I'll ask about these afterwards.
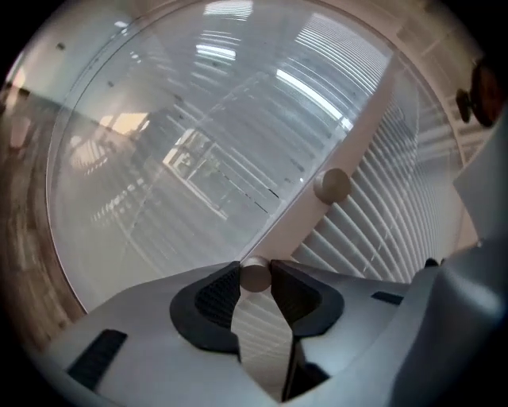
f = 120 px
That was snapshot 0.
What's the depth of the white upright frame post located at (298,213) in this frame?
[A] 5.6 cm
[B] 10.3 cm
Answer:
B
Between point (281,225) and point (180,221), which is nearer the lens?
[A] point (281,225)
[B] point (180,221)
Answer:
A
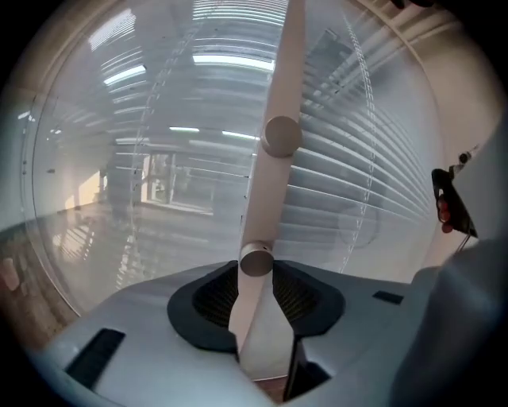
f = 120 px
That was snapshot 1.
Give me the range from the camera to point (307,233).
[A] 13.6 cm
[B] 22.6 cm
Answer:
A
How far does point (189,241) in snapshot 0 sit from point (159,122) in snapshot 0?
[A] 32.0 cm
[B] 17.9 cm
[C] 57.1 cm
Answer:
B
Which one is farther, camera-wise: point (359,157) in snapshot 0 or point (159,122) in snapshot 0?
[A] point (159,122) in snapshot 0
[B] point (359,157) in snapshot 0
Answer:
A
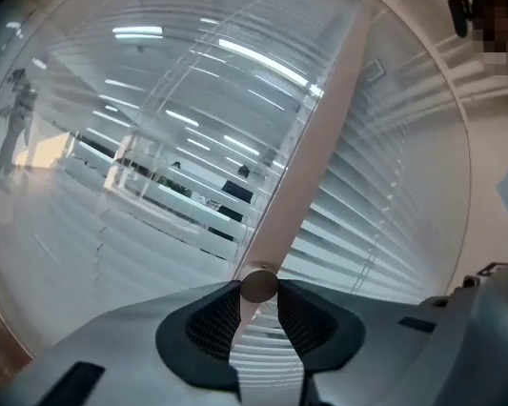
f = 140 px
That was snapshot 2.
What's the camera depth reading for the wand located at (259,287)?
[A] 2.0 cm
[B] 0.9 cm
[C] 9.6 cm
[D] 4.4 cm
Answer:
C
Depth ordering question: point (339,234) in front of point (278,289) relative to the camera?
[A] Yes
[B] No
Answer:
B
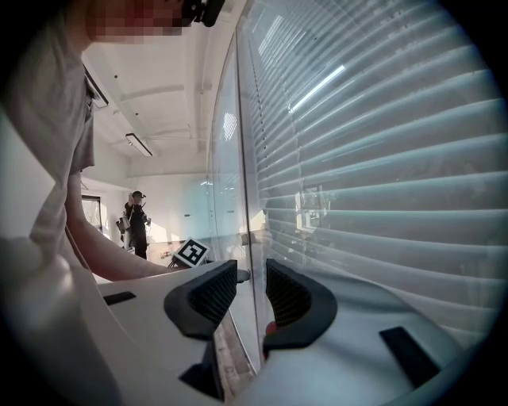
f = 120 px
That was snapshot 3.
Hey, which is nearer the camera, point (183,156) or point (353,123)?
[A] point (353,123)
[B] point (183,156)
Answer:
A
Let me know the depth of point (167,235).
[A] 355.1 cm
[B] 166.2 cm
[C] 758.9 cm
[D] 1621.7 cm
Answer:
A
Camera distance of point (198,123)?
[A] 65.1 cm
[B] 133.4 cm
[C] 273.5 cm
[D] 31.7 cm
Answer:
C
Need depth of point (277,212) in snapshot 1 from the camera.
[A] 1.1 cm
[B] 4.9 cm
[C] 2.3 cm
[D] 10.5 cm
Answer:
D
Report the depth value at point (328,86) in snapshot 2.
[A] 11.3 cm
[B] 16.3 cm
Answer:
A
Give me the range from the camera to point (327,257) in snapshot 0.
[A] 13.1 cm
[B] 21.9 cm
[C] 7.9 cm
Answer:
A
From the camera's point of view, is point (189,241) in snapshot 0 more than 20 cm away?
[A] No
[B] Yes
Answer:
A
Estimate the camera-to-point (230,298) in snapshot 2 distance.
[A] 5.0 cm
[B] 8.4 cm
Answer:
B
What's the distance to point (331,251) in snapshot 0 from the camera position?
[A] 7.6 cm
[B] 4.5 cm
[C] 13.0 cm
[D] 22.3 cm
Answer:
C
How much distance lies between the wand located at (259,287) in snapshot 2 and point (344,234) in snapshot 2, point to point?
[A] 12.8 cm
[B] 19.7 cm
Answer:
A
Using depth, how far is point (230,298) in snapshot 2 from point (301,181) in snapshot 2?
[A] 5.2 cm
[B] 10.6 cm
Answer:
B
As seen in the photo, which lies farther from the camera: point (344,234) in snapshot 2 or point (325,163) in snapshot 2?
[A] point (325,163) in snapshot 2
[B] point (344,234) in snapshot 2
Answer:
B
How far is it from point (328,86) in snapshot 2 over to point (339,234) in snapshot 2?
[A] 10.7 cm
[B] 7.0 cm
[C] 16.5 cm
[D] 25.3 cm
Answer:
C
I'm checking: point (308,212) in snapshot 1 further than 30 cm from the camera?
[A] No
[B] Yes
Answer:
A
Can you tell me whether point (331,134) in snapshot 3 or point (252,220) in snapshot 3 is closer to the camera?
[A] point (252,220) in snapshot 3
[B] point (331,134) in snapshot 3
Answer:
B
